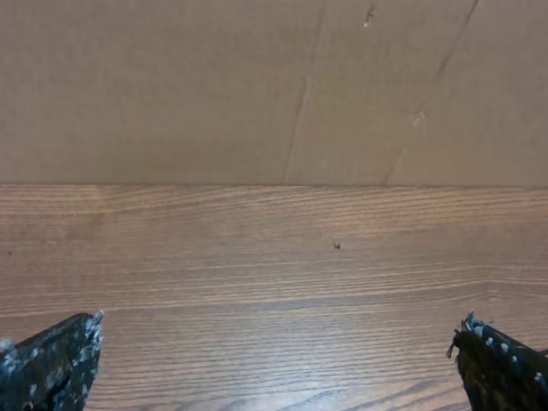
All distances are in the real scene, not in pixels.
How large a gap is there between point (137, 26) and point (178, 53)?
0.040 meters

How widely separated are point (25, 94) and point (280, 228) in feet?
0.989

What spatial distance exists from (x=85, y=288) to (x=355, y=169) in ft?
1.143

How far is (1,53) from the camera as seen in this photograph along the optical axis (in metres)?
0.337

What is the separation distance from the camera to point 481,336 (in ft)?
0.278

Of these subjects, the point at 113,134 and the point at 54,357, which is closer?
the point at 54,357

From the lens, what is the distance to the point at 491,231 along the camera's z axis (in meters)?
0.494

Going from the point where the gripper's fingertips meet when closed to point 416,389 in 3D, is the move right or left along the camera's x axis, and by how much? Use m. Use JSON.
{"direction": "right", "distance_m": 0.137}

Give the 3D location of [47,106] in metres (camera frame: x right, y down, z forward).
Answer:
(-0.231, -0.101, 0.382)

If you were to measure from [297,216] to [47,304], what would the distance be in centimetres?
28.6

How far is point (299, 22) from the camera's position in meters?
0.338

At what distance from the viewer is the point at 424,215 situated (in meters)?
0.498

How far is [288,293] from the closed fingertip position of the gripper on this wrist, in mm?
314

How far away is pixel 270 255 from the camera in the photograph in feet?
1.416

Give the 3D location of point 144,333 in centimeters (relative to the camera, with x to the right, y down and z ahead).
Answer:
(-12.5, 12.4, 36.0)

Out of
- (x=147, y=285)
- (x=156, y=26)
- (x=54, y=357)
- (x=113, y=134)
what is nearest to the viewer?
(x=54, y=357)

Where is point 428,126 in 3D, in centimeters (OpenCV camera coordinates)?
(18.9, -9.7, 44.7)

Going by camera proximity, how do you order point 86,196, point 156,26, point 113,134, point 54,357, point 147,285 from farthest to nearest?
point 86,196
point 113,134
point 147,285
point 156,26
point 54,357

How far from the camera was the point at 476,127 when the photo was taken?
454 mm

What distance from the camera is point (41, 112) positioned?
1.269ft

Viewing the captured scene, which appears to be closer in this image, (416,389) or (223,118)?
(416,389)

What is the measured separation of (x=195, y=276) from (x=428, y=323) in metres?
0.259

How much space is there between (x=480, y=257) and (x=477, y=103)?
0.629 ft

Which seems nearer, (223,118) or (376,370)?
(376,370)

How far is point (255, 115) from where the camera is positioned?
0.414m

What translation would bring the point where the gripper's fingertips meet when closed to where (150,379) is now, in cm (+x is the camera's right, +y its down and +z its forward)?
(-11.3, 12.3, 24.0)

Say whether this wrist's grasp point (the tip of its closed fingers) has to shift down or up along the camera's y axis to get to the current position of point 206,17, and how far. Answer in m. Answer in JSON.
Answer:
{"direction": "up", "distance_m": 0.200}
